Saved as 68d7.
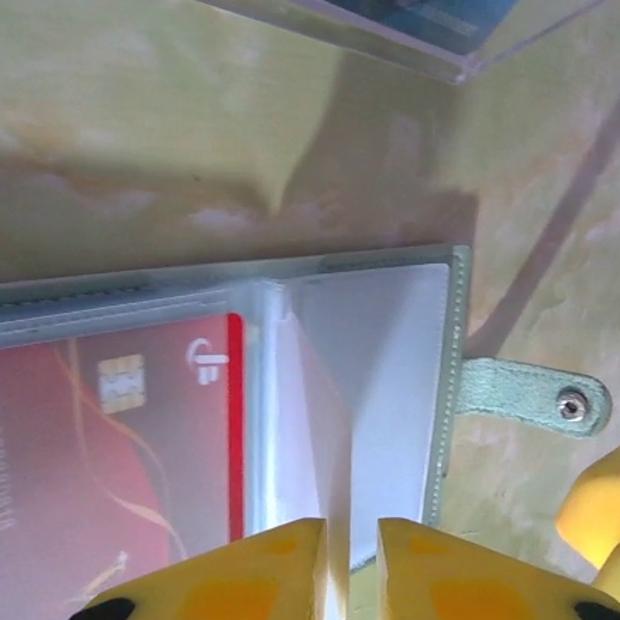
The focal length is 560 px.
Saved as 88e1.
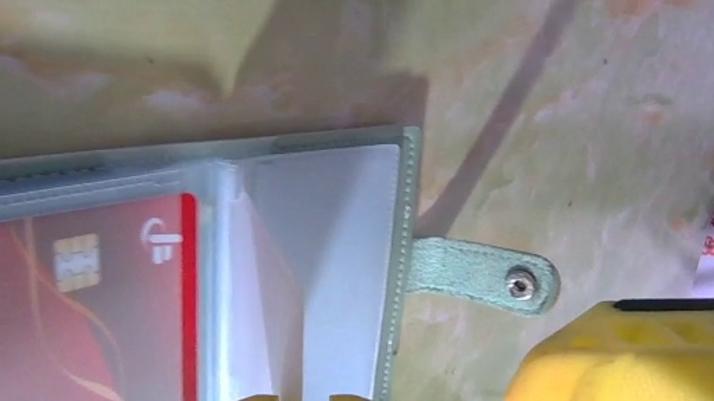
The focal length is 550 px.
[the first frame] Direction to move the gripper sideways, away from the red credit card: right.
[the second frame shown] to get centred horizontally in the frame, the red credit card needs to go right.
